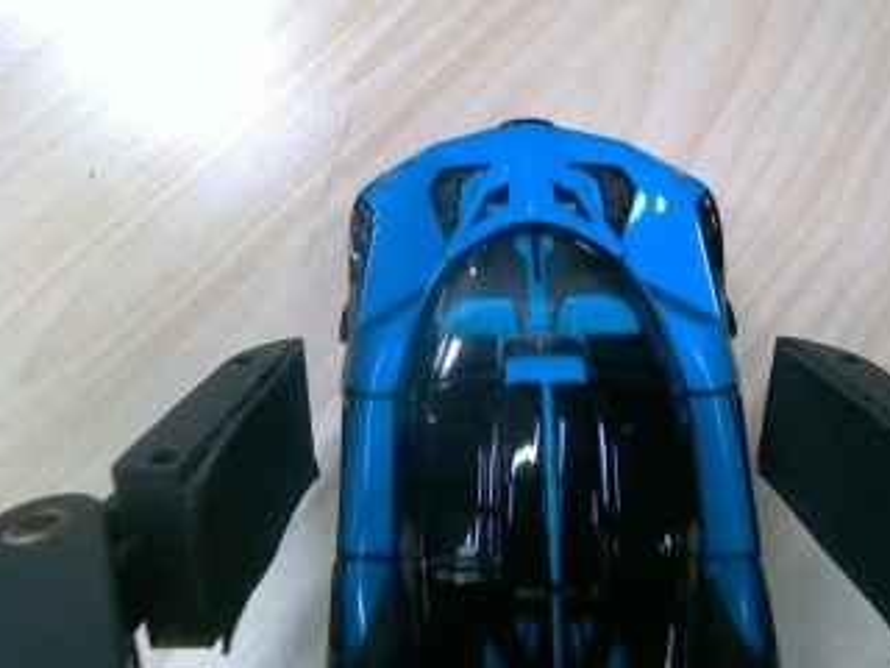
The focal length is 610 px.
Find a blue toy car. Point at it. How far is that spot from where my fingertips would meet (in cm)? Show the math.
Where the fingertips would meet: pixel (527, 374), depth ≈ 11.4 cm
Blue toy car: pixel (546, 541), depth ≈ 6.9 cm
Forward = object depth − fingertip depth = 6.9 − 11.4 = -4.5 cm
Right of the fingertips ≈ -0.2 cm
Down from the fingertips ≈ 1.6 cm
Distance = √(forward² + right² + down²) = √((-4.5)² + (-0.2)² + 1.6²) = 4.8 cm
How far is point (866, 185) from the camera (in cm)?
13.7
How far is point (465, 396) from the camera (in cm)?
7.6
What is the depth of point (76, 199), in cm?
14.2
